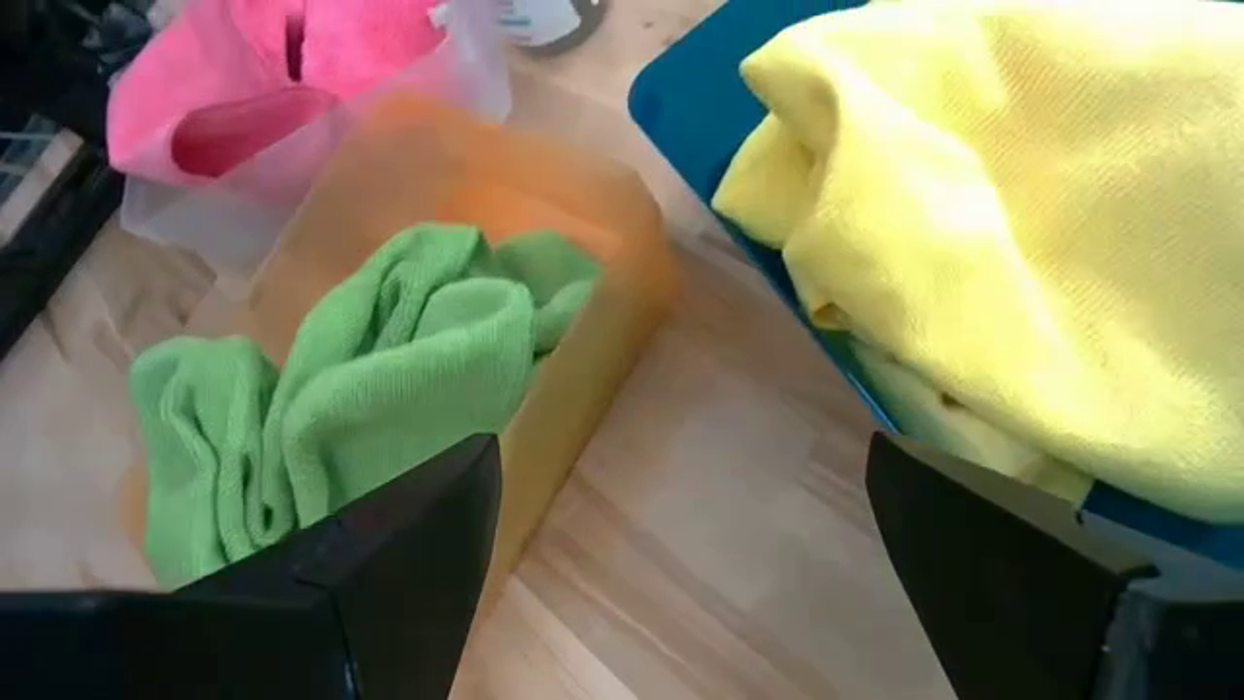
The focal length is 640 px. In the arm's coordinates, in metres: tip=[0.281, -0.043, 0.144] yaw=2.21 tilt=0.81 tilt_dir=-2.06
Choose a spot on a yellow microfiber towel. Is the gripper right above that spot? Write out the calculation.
Yellow microfiber towel: pixel (986, 174)
Where the gripper would land: (830, 534)
Gap right in the image ~ 0.066 m
Gap up in the image ~ 0.097 m
Image right, in the arm's axes = (cos(yaw), sin(yaw)) = (cos(2.21), sin(2.21)) = (-0.597, 0.803)
Image up, in the arm's axes = (-sin(yaw), cos(yaw)) = (-0.803, -0.597)
Move = gap right * image right + gap up * image up = 0.066 * (-0.597, 0.803) + 0.097 * (-0.803, -0.597) = (-0.117, -0.005) m
Goal = tip + move = (0.281, -0.043) + (-0.117, -0.005) = (0.164, -0.048) m
Length of the move = sqrt((-0.117)**2 + (-0.005)**2) = 0.117 m
Lined up (within 0.02 m)? 0.117 >= 0.02, so no
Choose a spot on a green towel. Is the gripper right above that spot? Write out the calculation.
Green towel: pixel (385, 387)
Where the gripper would land: (830, 534)
Gap right in the image ~ -0.137 m
Gap up in the image ~ 0.047 m
Image right, in the arm's axes = (cos(yaw), sin(yaw)) = (cos(2.21), sin(2.21)) = (-0.597, 0.803)
Image up, in the arm's axes = (-sin(yaw), cos(yaw)) = (-0.803, -0.597)
Move = gap right * image right + gap up * image up = -0.137 * (-0.597, 0.803) + 0.047 * (-0.803, -0.597) = (0.044, -0.138) m
Goal = tip + move = (0.281, -0.043) + (0.044, -0.138) = (0.325, -0.181) m
Length of the move = sqrt(0.044**2 + (-0.138)**2) = 0.145 m
Lined up (within 0.02 m)? 0.145 >= 0.02, so no
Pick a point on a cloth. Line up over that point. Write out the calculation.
Cloth: pixel (253, 65)
Where the gripper would land: (830, 534)
Gap right in the image ~ -0.308 m
Gap up in the image ~ 0.283 m
Image right, in the arm's axes = (cos(yaw), sin(yaw)) = (cos(2.21), sin(2.21)) = (-0.597, 0.803)
Image up, in the arm's axes = (-sin(yaw), cos(yaw)) = (-0.803, -0.597)
Move = gap right * image right + gap up * image up = -0.308 * (-0.597, 0.803) + 0.283 * (-0.803, -0.597) = (-0.043, -0.416) m
Goal = tip + move = (0.281, -0.043) + (-0.043, -0.416) = (0.238, -0.459) m
Length of the move = sqrt((-0.043)**2 + (-0.416)**2) = 0.418 m
Already lined up (within 0.02 m)? 0.418 >= 0.02, so no
